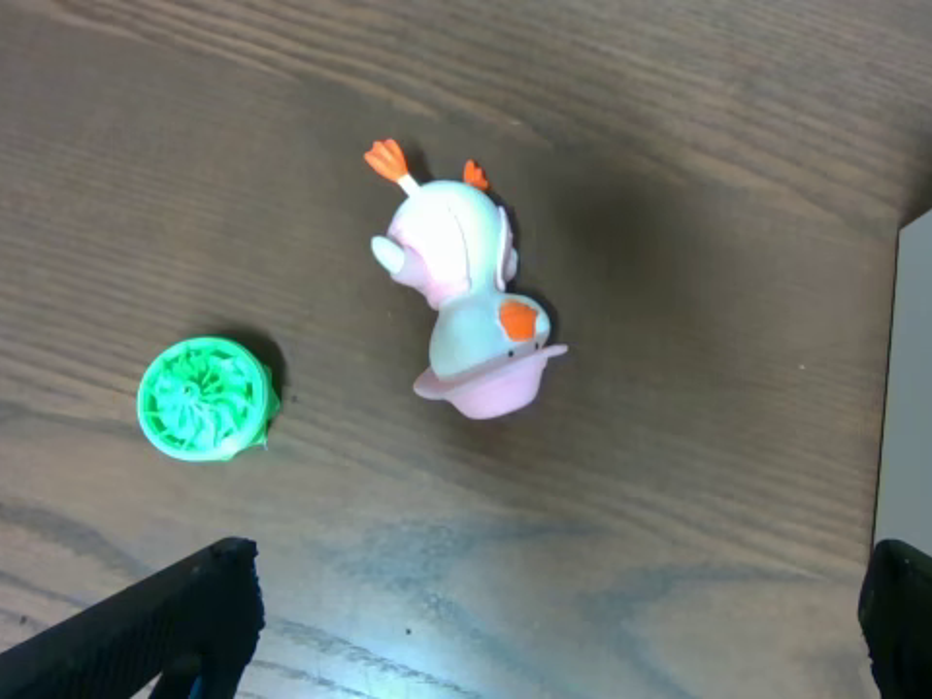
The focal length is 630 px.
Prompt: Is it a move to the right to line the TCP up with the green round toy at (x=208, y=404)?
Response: no

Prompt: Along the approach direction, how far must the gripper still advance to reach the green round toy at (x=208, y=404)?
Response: About 0.150 meters.

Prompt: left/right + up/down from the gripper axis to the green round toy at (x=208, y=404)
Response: 0.140 meters left; 0.061 meters down.

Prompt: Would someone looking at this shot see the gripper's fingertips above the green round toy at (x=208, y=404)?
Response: No.

